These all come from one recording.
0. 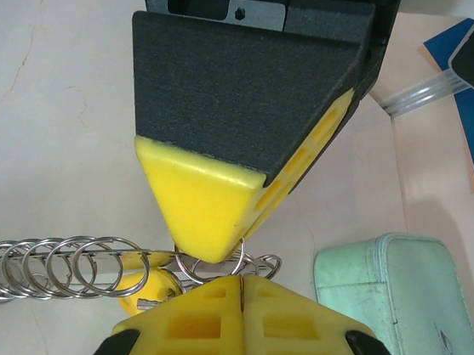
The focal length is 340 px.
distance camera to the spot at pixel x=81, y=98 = 269 mm
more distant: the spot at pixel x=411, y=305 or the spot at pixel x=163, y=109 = the spot at pixel x=411, y=305
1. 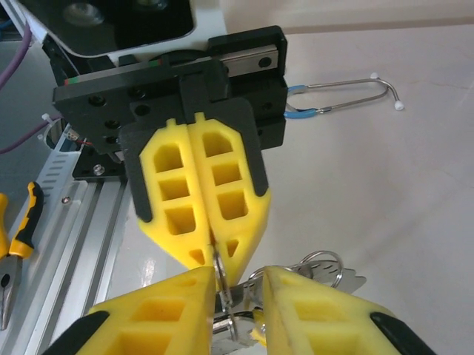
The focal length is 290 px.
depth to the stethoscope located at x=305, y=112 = 408 mm
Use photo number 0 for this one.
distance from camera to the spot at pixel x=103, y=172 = 263 mm
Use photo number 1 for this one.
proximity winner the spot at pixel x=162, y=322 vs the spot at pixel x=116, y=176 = the spot at pixel x=162, y=322
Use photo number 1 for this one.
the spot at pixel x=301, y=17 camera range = 596 mm
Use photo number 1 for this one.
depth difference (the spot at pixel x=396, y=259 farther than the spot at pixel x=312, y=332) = 219 mm
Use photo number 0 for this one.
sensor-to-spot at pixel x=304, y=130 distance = 72 mm
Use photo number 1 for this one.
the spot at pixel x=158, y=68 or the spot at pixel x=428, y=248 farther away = the spot at pixel x=428, y=248
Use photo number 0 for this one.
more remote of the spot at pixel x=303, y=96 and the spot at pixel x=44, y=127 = the spot at pixel x=44, y=127
